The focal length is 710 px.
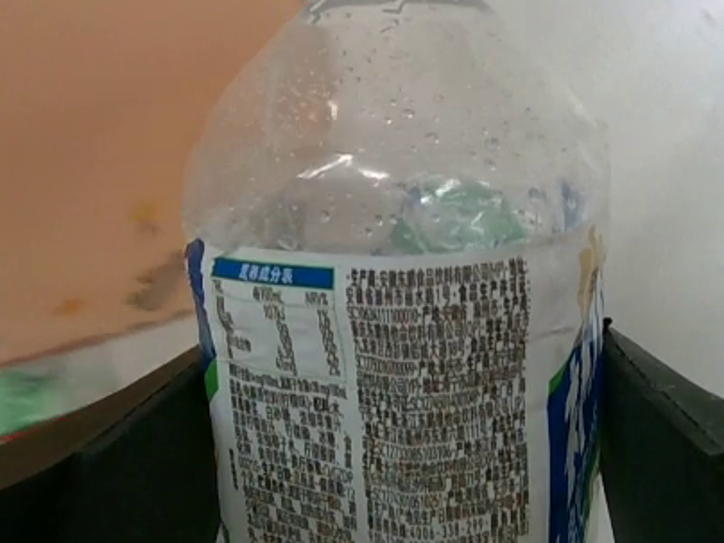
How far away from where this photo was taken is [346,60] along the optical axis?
109 millimetres

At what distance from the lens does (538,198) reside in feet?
0.336

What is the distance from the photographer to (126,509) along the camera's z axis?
0.096 meters

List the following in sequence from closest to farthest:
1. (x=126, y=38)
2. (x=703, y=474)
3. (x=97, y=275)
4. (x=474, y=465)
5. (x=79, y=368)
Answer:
(x=703, y=474) < (x=474, y=465) < (x=126, y=38) < (x=97, y=275) < (x=79, y=368)

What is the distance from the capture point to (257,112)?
0.113 metres

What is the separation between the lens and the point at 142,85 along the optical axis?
0.229 metres

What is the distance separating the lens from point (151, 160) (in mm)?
239

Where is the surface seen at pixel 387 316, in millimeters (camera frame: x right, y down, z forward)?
(4, 6, 97)

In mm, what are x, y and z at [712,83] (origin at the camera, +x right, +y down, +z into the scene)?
(110, -59, 210)

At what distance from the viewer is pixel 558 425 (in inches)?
4.20

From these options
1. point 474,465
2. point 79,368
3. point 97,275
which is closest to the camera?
point 474,465

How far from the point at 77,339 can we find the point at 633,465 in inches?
9.37

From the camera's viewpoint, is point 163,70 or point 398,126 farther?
point 163,70

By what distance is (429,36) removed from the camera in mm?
109

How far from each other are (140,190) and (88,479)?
16.8 cm

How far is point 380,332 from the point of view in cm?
9.8

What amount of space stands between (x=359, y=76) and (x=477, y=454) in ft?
0.194

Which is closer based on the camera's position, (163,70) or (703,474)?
(703,474)

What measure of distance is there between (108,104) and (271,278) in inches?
5.68

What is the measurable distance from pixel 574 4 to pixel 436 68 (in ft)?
0.504

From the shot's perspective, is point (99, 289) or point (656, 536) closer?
point (656, 536)

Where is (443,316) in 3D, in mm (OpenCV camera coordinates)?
(11, 6, 97)
